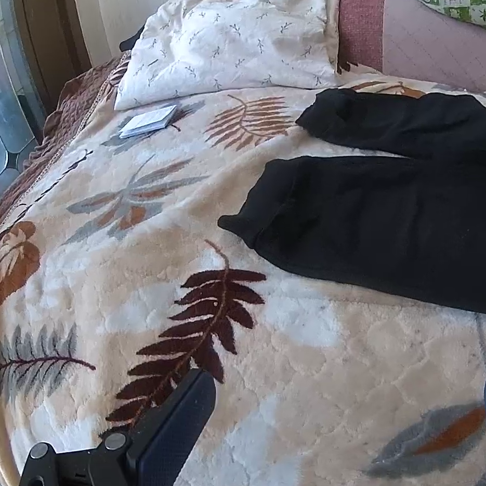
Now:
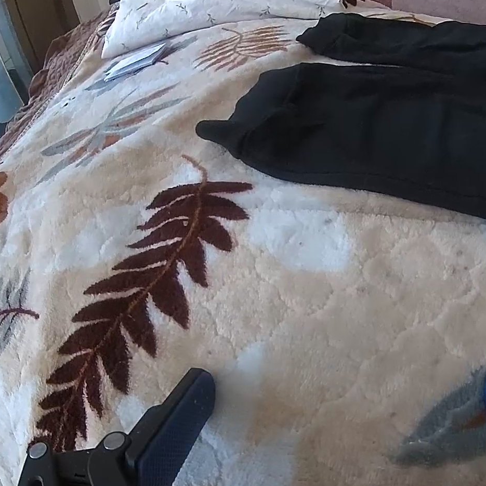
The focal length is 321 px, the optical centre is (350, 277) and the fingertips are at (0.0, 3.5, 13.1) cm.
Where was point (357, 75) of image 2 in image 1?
[346, 168]
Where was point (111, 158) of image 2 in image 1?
[145, 238]
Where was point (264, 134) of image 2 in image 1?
[273, 234]
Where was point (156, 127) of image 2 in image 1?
[180, 210]
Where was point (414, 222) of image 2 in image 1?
[385, 307]
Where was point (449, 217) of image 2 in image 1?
[412, 303]
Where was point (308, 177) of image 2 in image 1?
[307, 271]
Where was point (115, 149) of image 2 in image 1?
[147, 229]
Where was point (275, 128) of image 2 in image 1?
[281, 227]
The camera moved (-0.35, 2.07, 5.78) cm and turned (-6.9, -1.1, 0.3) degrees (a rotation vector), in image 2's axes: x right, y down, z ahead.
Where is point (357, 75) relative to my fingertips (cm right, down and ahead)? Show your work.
Same point in image 1: (346, 168)
Lens distortion: too large to triangulate
Depth by eye ≈ 20.5 cm
Right of the camera ≈ 0.5 cm
Down from the camera ≈ -15.2 cm
Offset = (right, down, depth) - fingertips = (0.5, -15.2, 20.5) - (0.0, 3.5, 13.1) = (0.5, -18.7, 7.4) cm
Would closing now pinch that exact spot? no
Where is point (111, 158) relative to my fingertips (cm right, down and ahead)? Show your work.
Same point in image 1: (145, 238)
Lens distortion: too large to triangulate
Depth by eye ≈ 15.4 cm
Right of the camera ≈ -15.5 cm
Down from the camera ≈ -7.7 cm
Offset = (right, down, depth) - fingertips = (-15.5, -7.7, 15.4) - (0.0, 3.5, 13.1) = (-15.5, -11.2, 2.3) cm
Would closing now pinch that exact spot? no
